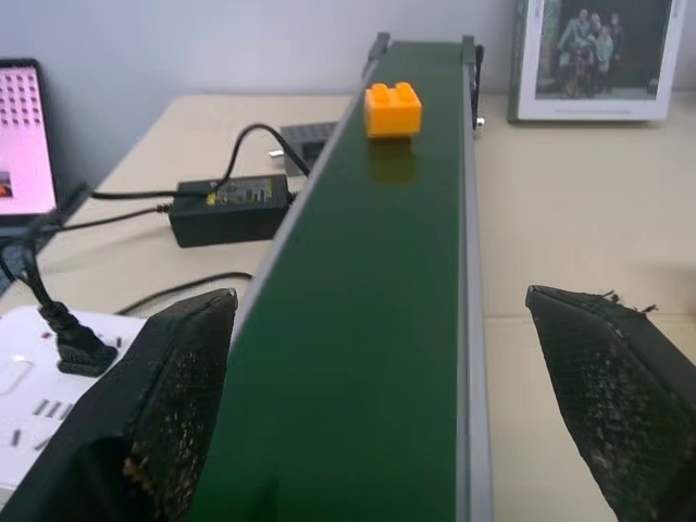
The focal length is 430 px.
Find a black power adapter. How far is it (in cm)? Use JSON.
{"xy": [247, 209], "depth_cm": 33.5}
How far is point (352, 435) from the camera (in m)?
0.135
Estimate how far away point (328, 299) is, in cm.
18.3
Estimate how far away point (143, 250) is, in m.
0.354
